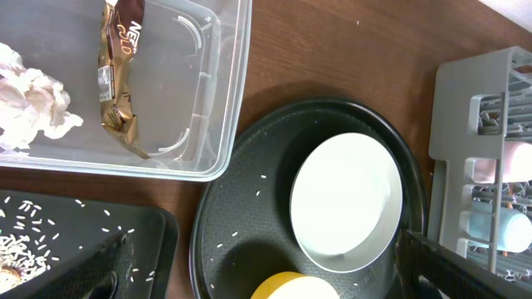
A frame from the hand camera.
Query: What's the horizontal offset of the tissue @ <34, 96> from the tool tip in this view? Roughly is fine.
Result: left 18 cm
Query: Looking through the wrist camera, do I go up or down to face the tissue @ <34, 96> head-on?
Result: up
